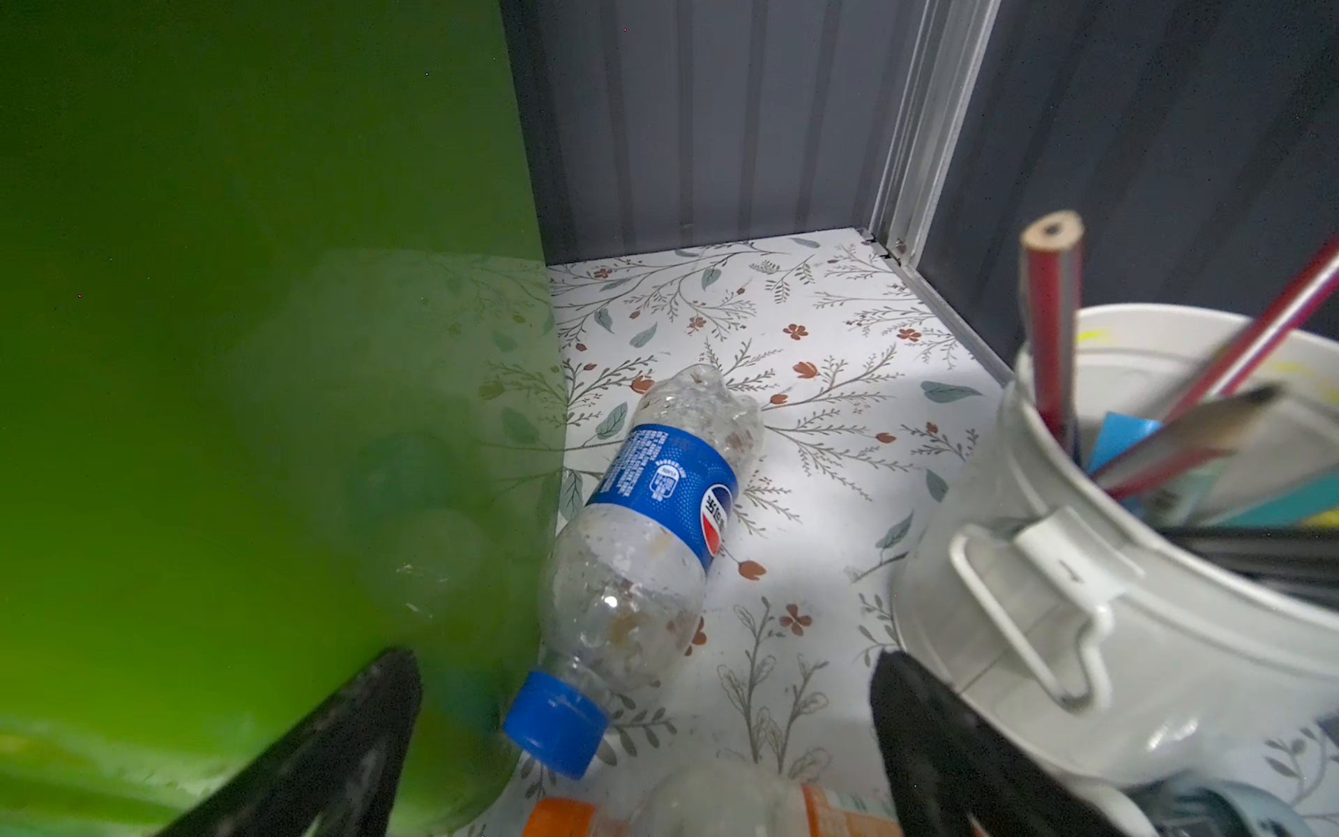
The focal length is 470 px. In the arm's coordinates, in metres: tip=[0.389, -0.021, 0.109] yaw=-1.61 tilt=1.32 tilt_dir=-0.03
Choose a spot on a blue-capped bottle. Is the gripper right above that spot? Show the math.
Blue-capped bottle: at (625, 570)
Spot straight below the gripper: (659, 798)
Offset right in the image ≈ -0.008 m
Offset up in the image ≈ 0.050 m
Image right, in the arm's axes = (cos(yaw), sin(yaw)) = (cos(-1.61), sin(-1.61)) = (-0.039, -0.999)
Image up, in the arm's axes = (-sin(yaw), cos(yaw)) = (0.999, -0.039)
Move = offset right * image right + offset up * image up = -0.008 * (-0.039, -0.999) + 0.050 * (0.999, -0.039) = (0.050, 0.006) m
Goal = tip + move = (0.389, -0.021) + (0.050, 0.006) = (0.439, -0.015) m
Distance to move = sqrt(0.050^2 + 0.006^2) = 0.050 m
Lined up (within 0.02 m)? 0.050 >= 0.02, so no
